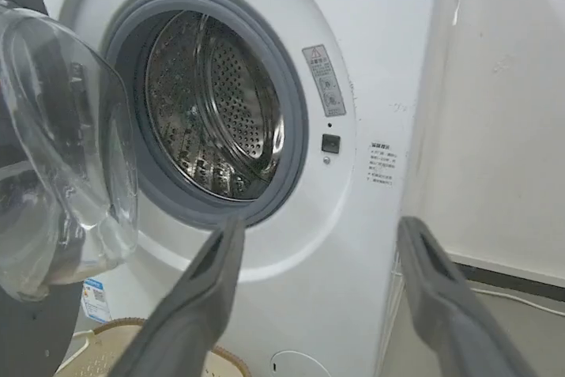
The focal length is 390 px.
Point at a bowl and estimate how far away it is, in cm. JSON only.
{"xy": [43, 145], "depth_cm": 31.9}
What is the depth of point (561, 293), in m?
0.945
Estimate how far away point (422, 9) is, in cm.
36.2
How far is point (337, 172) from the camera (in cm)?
48.0
